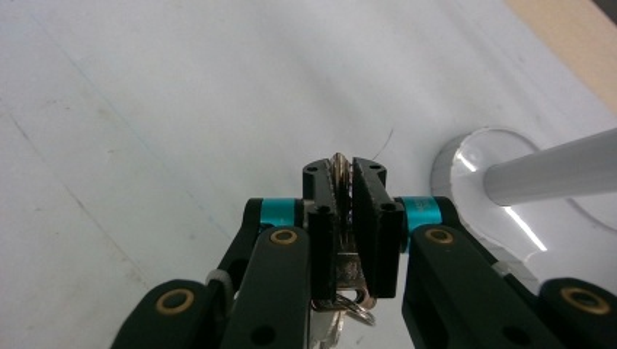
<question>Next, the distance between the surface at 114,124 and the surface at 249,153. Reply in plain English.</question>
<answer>It's about 63 mm.</answer>
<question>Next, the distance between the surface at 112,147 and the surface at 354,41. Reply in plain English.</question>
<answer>It's about 131 mm.</answer>
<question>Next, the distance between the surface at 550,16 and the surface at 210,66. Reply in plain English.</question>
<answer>It's about 224 mm.</answer>
